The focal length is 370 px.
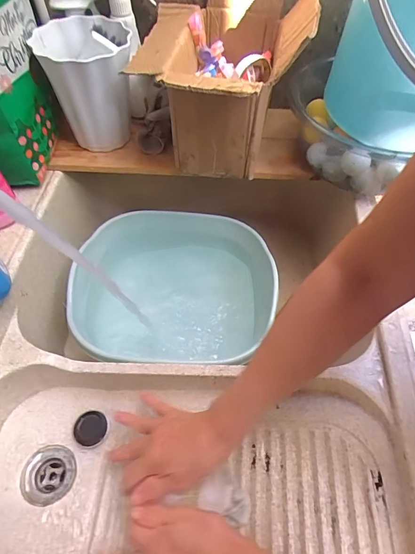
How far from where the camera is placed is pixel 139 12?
631 millimetres

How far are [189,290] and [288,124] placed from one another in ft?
1.16

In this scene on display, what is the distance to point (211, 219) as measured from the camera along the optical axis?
2.244 ft

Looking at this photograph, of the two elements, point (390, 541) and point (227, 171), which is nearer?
point (390, 541)

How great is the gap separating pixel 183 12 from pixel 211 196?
1.149ft

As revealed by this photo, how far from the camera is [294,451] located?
0.42 m

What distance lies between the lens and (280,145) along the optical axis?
639 millimetres

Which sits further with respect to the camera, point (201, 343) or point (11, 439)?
point (201, 343)

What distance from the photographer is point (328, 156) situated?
0.57m

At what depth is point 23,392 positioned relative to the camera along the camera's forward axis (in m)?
0.50

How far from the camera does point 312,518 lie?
377mm

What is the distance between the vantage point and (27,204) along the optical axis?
57.8 centimetres

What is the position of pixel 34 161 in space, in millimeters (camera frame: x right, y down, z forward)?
(-263, -175, 562)

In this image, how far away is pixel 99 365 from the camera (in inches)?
19.10

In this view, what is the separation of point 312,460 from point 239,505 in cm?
9.3

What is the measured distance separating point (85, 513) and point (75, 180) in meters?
0.52

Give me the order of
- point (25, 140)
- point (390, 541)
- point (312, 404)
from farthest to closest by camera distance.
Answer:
point (25, 140) → point (312, 404) → point (390, 541)

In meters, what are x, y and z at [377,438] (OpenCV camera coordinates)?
(0.188, 0.178, 0.409)

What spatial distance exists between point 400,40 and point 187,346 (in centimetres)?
49.1

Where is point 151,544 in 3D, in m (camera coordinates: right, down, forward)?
(-0.052, 0.251, 0.348)

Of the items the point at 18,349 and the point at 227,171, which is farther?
the point at 227,171

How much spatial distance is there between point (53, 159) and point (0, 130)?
0.433ft

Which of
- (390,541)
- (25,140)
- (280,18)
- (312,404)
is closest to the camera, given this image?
(390,541)
